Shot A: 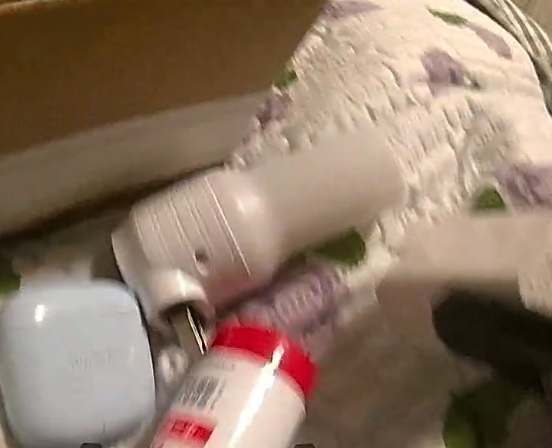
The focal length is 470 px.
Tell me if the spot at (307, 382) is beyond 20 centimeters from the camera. no
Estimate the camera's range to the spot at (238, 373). 11 centimeters
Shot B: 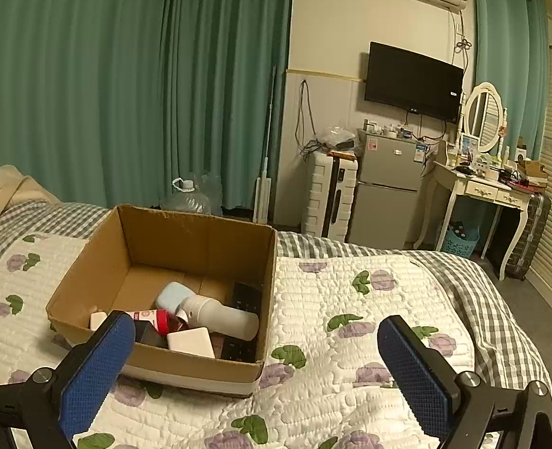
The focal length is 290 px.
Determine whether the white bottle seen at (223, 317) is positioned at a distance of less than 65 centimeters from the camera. yes
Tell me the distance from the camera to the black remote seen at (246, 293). 38 centimeters
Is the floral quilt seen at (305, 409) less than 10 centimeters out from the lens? no
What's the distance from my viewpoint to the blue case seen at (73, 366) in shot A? 11 centimeters
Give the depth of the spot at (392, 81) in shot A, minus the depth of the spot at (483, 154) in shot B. -147 centimeters
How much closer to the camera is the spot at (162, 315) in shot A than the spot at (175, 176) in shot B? 208 centimeters
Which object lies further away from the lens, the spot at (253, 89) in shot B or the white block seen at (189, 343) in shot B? the spot at (253, 89) in shot B
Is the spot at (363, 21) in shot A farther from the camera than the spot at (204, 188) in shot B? no
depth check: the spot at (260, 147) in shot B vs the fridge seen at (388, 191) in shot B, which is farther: the spot at (260, 147) in shot B
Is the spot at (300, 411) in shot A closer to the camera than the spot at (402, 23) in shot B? yes
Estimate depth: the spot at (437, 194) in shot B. 185 centimeters
